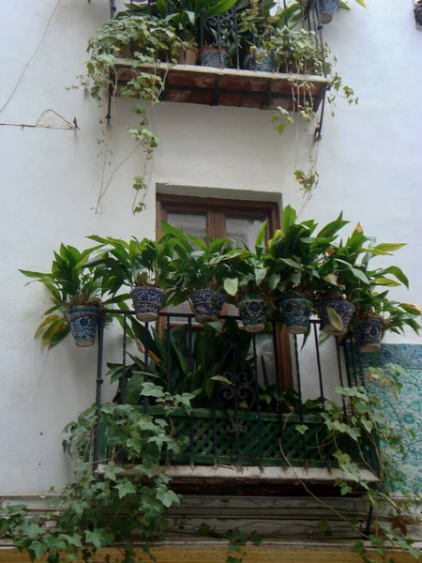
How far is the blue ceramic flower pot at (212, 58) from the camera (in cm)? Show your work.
Edges: (200, 57), (227, 57)
Physical size ≈ 20.4 cm
Apparent size = 227 − 200 = 27 px
Focal length ≈ 880 px
Distance from the camera = focal length × physical size ÷ apparent size = 880 × 20.4 ÷ 27 = 664.9 cm
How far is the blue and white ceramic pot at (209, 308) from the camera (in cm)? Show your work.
Edges: (190, 300), (225, 300)
Physical size ≈ 20.7 cm
Apparent size = 225 − 190 = 35 px
Distance from the camera = focal length × physical size ÷ apparent size = 880 × 20.7 ÷ 35 = 520.5 cm
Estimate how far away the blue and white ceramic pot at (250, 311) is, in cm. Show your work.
Edges: (252, 293), (252, 332)
Physical size ≈ 23.4 cm
Apparent size = 332 − 293 = 39 px
Distance from the camera = focal length × physical size ÷ apparent size = 880 × 23.4 ÷ 39 = 528.0 cm
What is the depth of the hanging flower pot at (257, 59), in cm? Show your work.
Edges: (244, 62), (273, 62)
Physical size ≈ 21.8 cm
Apparent size = 273 − 244 = 29 px
Distance from the camera = focal length × physical size ÷ apparent size = 880 × 21.8 ÷ 29 = 661.5 cm
